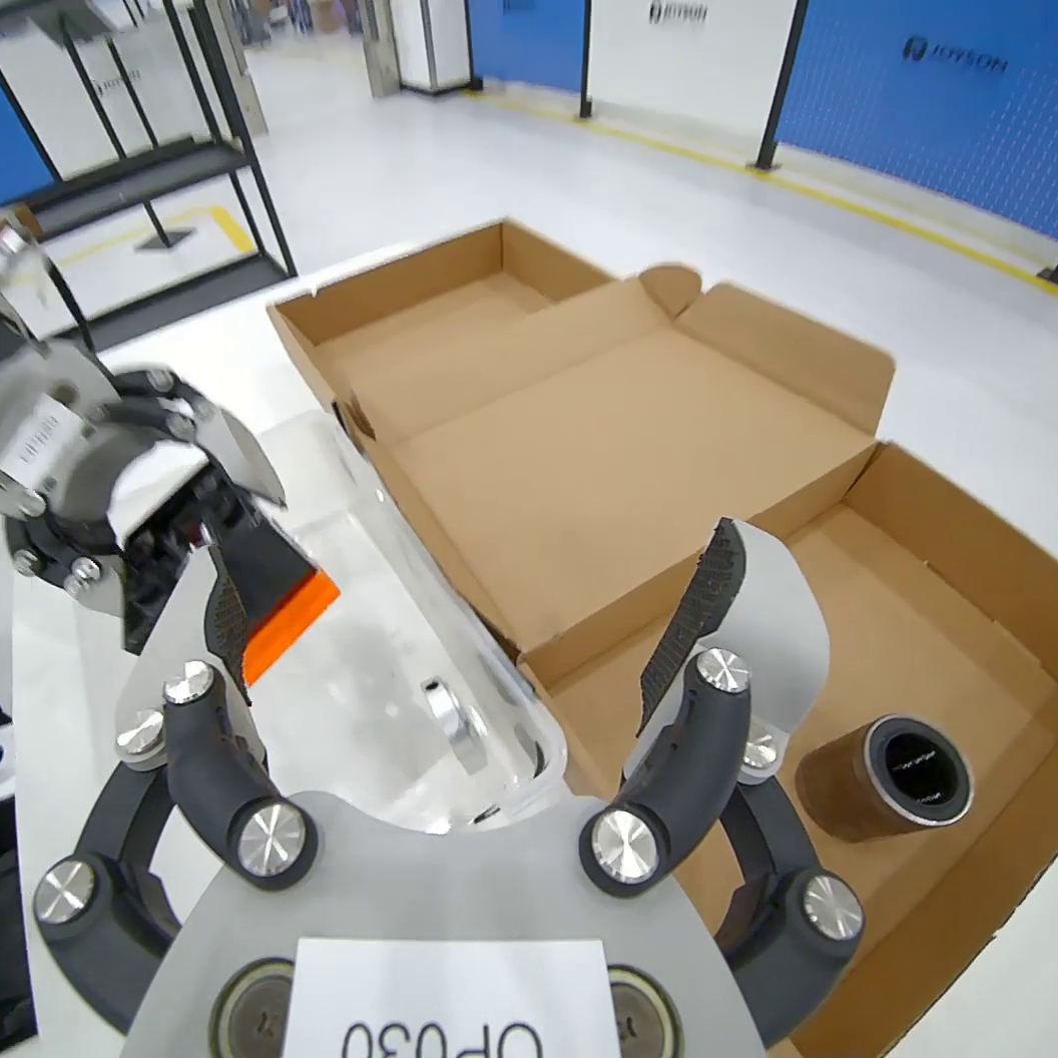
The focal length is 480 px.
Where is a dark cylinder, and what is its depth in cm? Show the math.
Position in the image: (841, 787)
Edges: (872, 721), (893, 834)
Apparent span = √((893 − 872)² + (834 − 721)²) = 115 px
Actual span ≈ 5.1 cm
Distance = focal length × actual span / apparent span = 480 × 5.1 / 115 = 21.3 cm
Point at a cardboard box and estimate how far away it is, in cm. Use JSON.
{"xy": [560, 428], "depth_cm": 38.3}
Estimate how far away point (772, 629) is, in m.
0.082
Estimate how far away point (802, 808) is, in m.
0.263
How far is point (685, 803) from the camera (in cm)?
6.5
